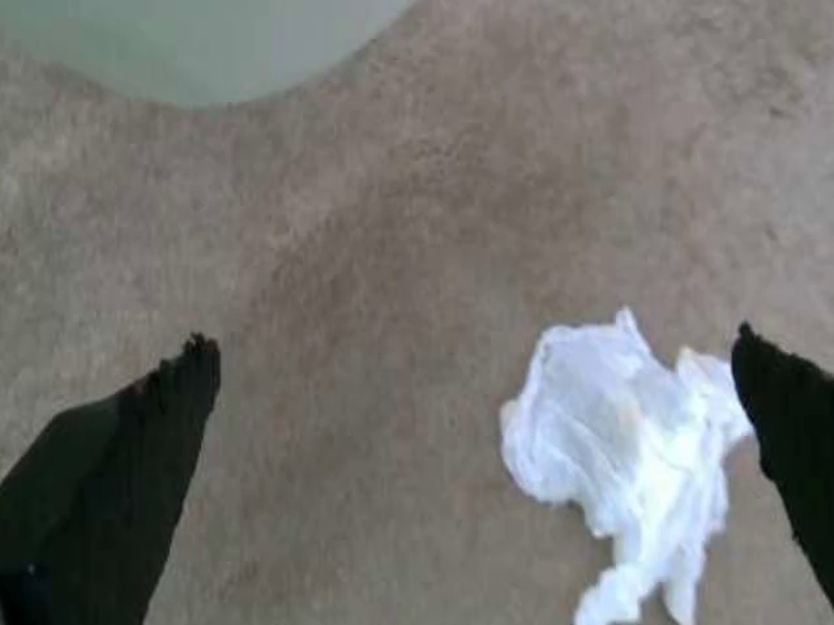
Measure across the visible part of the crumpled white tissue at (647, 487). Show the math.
Actual size ~ 9.5 cm
Endpoints: (500, 443), (727, 512)
Size in pixels = sqrt((727 - 500)**2 + (512 - 443)**2) = 237 px
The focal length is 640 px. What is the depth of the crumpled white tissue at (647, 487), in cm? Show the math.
Depth = focal length * actual size / size in pixels = 640 * 9.5 / 237 = 25.7 cm
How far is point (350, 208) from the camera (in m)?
0.323
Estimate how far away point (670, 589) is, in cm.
25.4
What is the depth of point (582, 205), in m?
0.313
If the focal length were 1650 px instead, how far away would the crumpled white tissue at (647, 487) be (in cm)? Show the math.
Depth = focal length * actual size / size in pixels = 1650 * 9.5 / 237 = 66.1 cm
